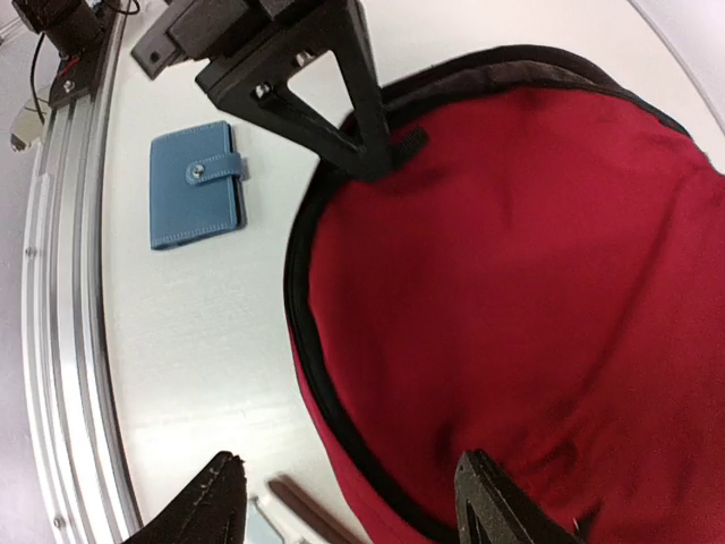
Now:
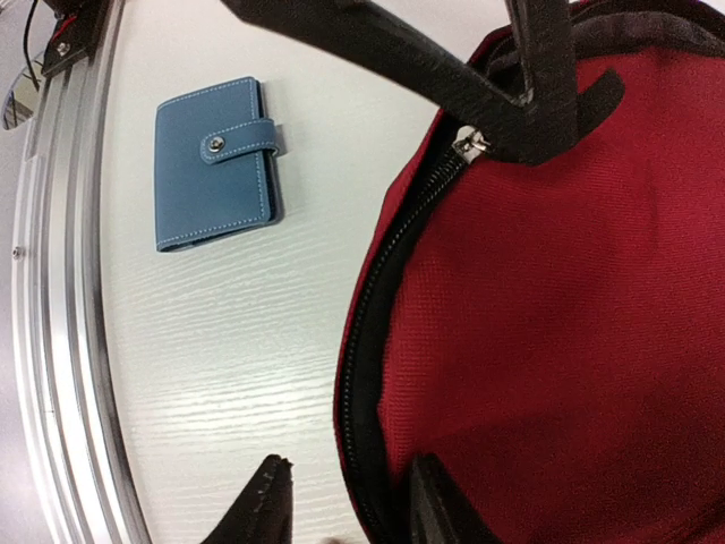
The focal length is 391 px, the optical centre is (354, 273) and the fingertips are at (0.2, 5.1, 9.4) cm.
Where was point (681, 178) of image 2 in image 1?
[534, 177]
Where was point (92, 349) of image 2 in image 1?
[95, 356]
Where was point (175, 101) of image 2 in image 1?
[165, 136]
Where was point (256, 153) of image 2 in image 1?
[227, 178]
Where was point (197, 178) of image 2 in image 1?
[182, 195]
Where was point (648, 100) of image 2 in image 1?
[508, 124]
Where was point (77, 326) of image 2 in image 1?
[83, 334]
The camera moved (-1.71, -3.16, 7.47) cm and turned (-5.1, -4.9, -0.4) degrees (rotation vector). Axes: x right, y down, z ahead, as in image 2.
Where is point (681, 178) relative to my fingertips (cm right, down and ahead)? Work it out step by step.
In image 1: (534, 177)
Lens distortion: too large to triangulate
Estimated depth: about 13.6 cm
Right of the camera: about 15.5 cm
Down from the camera: about -4.5 cm
Offset = (right, down, depth) - fingertips = (15.5, -4.5, 13.6) - (0.2, 5.1, 9.4) = (15.3, -9.6, 4.2) cm
Would closing now pinch that exact spot? no
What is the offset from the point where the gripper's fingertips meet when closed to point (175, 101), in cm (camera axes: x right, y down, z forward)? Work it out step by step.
In image 1: (165, 136)
Lens distortion: too large to triangulate
Estimated depth: about 22.7 cm
Right of the camera: about -12.1 cm
Down from the camera: about -11.5 cm
Offset = (right, down, depth) - fingertips = (-12.1, -11.5, 22.7) - (0.2, 5.1, 9.4) = (-12.3, -16.6, 13.3) cm
Would closing now pinch that exact spot? no
